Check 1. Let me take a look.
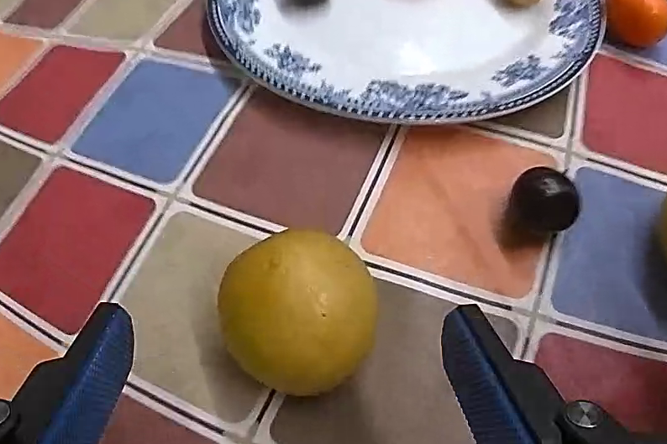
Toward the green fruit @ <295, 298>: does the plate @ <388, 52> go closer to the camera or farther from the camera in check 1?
Closer
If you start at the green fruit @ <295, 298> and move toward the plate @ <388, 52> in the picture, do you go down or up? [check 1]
Up
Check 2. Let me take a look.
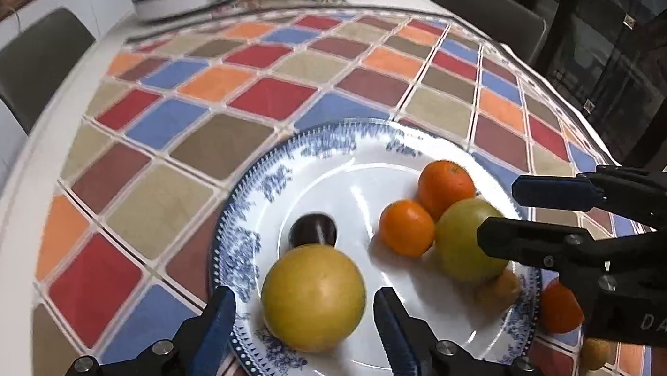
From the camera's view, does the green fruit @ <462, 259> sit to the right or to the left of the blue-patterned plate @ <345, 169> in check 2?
Right
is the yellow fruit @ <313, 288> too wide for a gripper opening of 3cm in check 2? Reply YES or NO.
YES
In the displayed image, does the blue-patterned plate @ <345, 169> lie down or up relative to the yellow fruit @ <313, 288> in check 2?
Up
